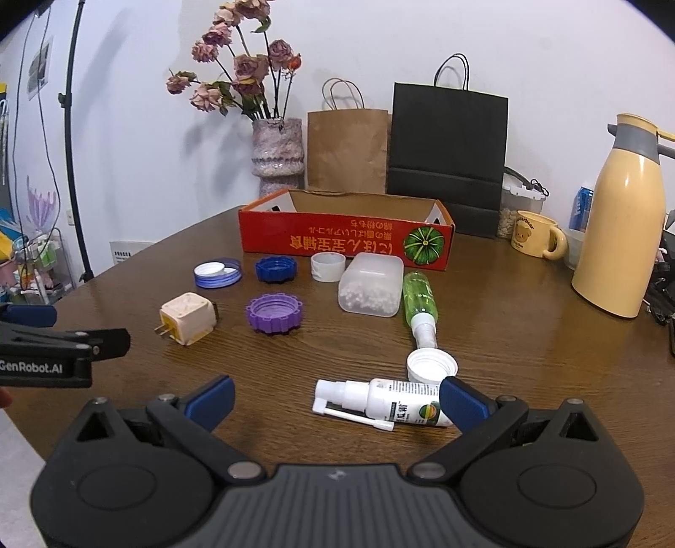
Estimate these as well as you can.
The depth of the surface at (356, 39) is 60 cm.
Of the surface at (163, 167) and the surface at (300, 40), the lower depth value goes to the surface at (300, 40).
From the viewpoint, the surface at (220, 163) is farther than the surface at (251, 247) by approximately 37 cm.
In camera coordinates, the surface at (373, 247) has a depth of 46 cm.
